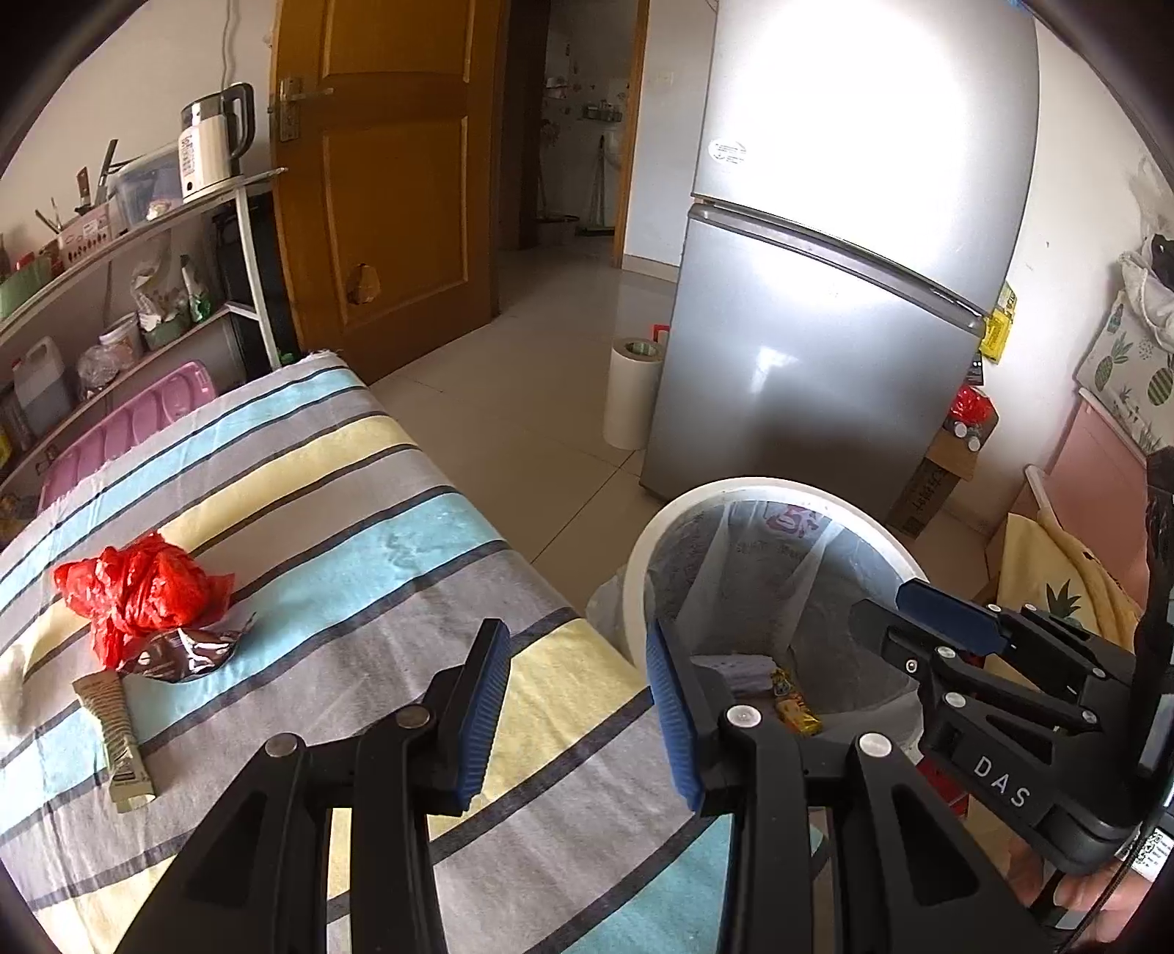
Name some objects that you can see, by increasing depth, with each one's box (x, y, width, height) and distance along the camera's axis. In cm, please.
- brown snack wrapper: [771, 667, 52, 69]; 33.9 cm
- white trash bin: [613, 478, 312, 277]; 37.4 cm
- cardboard box: [885, 430, 96, 110]; 76.7 cm
- white cylindrical container: [603, 338, 60, 113]; 94.6 cm

